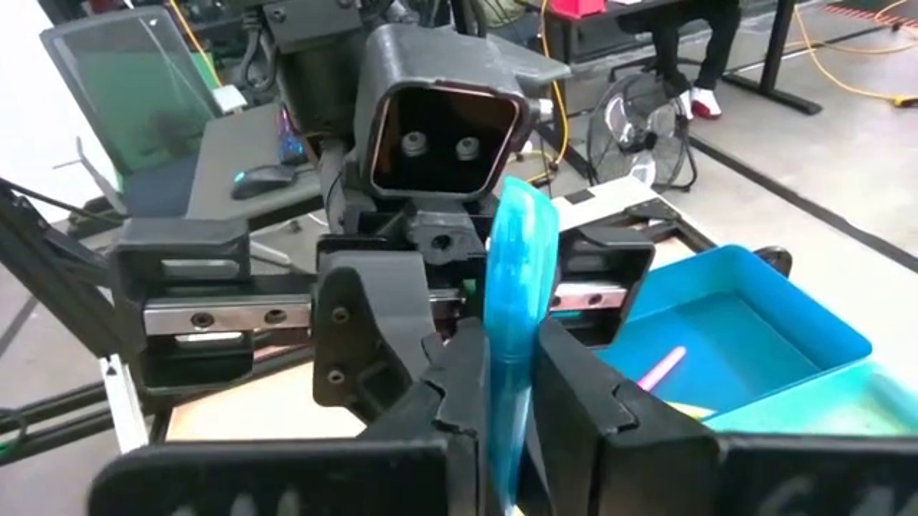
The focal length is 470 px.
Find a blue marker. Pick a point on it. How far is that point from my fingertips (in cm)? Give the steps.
Where the fingertips would meet: pixel (510, 339), depth ≈ 10.9 cm
Blue marker: pixel (524, 231), depth ≈ 9.3 cm
Ahead = object depth - fingertip depth = 9.3 - 10.9 = -1.6 cm
Right of the fingertips ≈ 0.1 cm
Down from the fingertips ≈ -2.4 cm
Total distance = √(ahead² + right² + down²) = √((-1.6)² + 0.1² + (-2.4)²) = 2.9 cm
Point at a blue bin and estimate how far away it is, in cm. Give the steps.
Position in the image: (719, 306)
Edges: (698, 405), (783, 277)
Size in pixels = √((783 - 698)² + (405 - 277)²) = 154 px
True size ≈ 17.0 cm
Depth = focal length × true size / size in pixels = 470 × 17.0 / 154 = 51.9 cm
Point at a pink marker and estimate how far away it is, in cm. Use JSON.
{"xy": [661, 370], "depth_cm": 50.1}
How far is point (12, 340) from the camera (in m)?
2.135
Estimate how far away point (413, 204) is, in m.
0.165
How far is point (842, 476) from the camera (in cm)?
3.6
